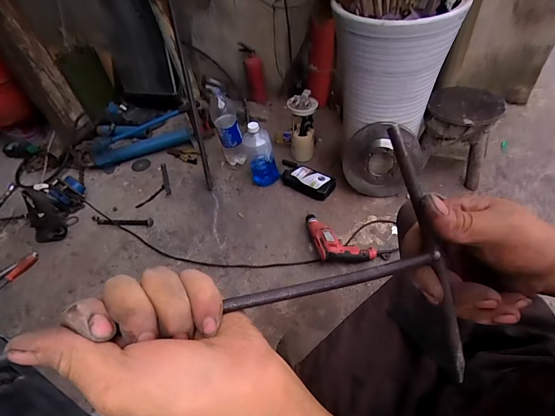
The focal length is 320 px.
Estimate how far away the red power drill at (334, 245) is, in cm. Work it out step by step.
Opposite edges: (305, 218), (376, 257)
True span ≈ 28.3 cm
Span in the image = √((376 - 305)² + (257 - 218)²) = 81 px
Distance from the camera = focal length · true span / span in the image = 320 · 28.3 / 81 = 111.8 cm
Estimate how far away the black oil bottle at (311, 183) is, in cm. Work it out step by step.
Opposite edges: (283, 171), (332, 192)
True span ≈ 21.9 cm
Span in the image = √((332 - 283)² + (192 - 171)²) = 53 px
Distance from the camera = focal length · true span / span in the image = 320 · 21.9 / 53 = 132.2 cm
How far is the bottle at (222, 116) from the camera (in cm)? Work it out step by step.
Opposite edges: (214, 78), (235, 166)
True span ≈ 37.8 cm
Span in the image = √((235 - 214)² + (166 - 78)²) = 90 px
Distance from the camera = focal length · true span / span in the image = 320 · 37.8 / 90 = 134.4 cm
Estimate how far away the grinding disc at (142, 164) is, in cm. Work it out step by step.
Opposite edges: (131, 169), (150, 161)
True span ≈ 9.6 cm
Span in the image = √((150 - 131)² + (169 - 161)²) = 21 px
Distance from the camera = focal length · true span / span in the image = 320 · 9.6 / 21 = 146.3 cm
